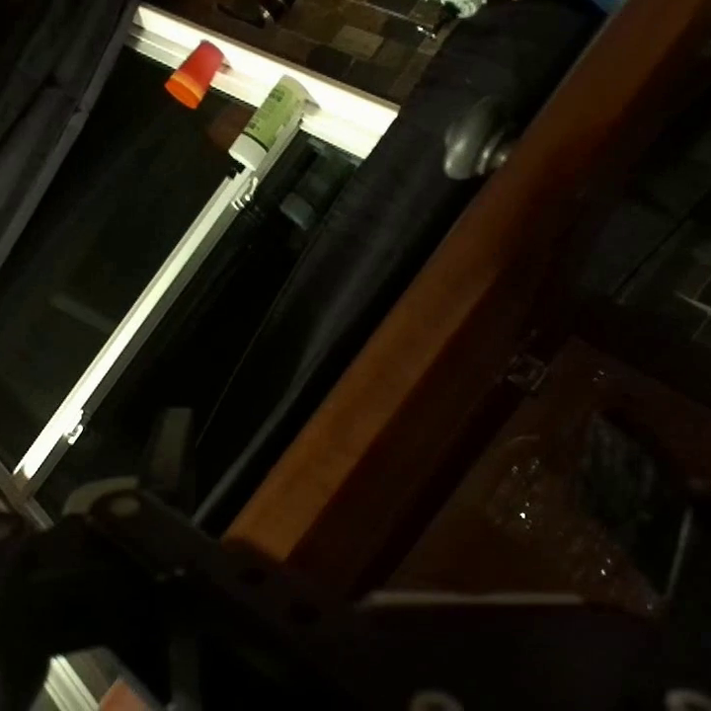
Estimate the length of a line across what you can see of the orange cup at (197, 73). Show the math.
Actual size ≈ 13.5 cm
Opposite edges: (176, 101), (218, 48)
Size in the image = √((218 − 176)² + (101 − 48)²) = 68 px
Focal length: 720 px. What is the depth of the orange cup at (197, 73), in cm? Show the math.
Distance from the camera = focal length × actual size / size in the image = 720 × 13.5 / 68 = 142.9 cm
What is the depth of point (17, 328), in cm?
169.9
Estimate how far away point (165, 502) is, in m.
0.12
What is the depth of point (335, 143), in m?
1.44
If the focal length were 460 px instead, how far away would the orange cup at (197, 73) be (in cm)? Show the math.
Distance from the camera = focal length × actual size / size in the image = 460 × 13.5 / 68 = 91.3 cm
